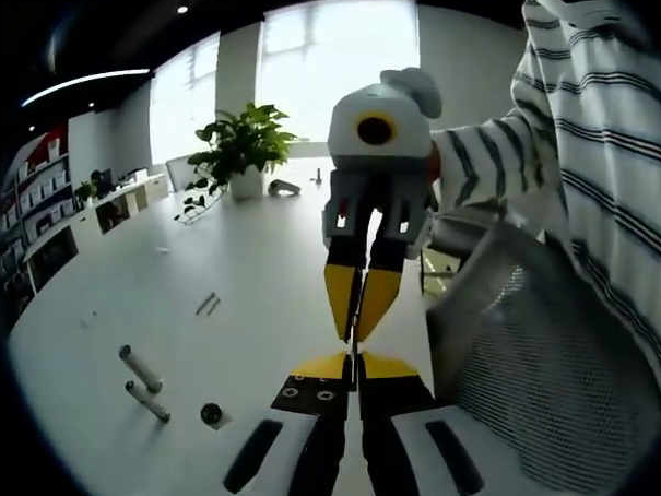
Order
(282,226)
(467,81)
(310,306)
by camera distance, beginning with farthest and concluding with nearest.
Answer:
1. (467,81)
2. (282,226)
3. (310,306)

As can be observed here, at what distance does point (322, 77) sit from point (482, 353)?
2.599 m

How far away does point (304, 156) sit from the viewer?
2385 mm

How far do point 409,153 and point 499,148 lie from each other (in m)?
0.163

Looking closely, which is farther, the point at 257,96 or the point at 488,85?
the point at 257,96

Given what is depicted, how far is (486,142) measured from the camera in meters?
0.203

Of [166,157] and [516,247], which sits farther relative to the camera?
[166,157]

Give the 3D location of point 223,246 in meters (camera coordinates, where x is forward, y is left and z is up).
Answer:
(0.488, 0.245, 0.004)

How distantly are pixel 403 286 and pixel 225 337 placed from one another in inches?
10.72

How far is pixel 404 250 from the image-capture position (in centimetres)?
14.4

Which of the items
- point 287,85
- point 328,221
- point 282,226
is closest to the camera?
point 328,221

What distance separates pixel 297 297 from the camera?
33.4cm

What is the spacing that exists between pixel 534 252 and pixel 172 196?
141.5cm

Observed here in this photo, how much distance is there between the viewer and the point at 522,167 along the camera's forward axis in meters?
0.204

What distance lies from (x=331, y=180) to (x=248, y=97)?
2.741m

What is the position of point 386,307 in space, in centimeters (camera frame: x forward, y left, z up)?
(13.2, -3.3, -3.6)

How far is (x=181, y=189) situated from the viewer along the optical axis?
1359 millimetres

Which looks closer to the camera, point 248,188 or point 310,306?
point 310,306

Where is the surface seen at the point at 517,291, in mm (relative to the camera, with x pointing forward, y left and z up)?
(181, -195, -45)

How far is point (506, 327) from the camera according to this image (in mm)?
178

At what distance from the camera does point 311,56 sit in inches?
72.42

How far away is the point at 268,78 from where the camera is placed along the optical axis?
2040 millimetres
